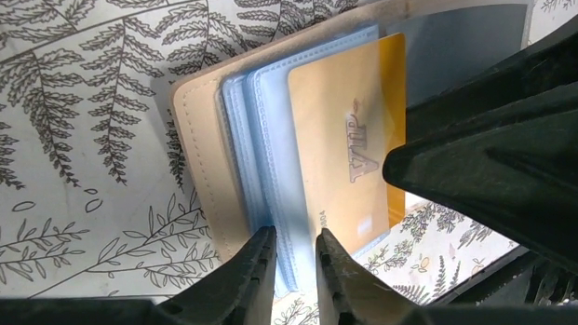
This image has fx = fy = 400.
Input: How far must the arm move sideways so the gripper is aligned with the tan card holder at (197, 104)? Answer in centimeters. Use signs: + is right.
Output: -2.8
Input: Could you estimate how far the tan card holder at (197, 104) is from the camera? Answer in centimeters.
Output: 11.8
